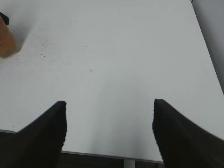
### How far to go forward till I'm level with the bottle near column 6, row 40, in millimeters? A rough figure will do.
281

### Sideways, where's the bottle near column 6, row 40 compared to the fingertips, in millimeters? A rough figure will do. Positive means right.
-221

